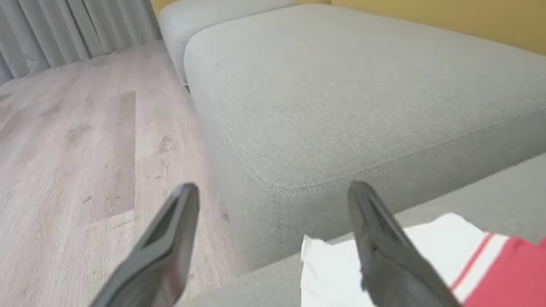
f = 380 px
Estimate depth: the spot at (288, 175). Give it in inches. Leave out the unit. 17.9
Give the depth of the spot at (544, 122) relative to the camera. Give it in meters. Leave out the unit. 0.483
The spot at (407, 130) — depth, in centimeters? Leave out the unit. 47.2
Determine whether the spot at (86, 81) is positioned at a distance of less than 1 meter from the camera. No
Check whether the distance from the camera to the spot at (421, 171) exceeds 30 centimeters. Yes
